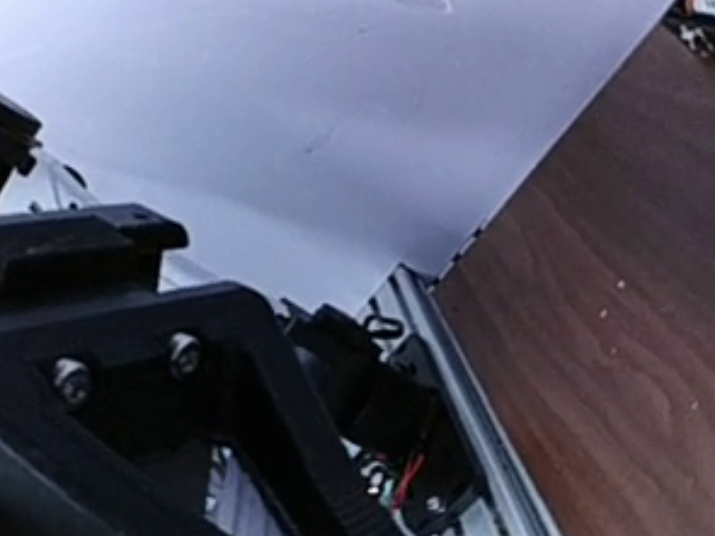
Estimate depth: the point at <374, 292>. 80.9 centimeters
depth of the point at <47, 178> 47.4 centimeters
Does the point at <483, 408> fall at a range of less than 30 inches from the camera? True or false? true
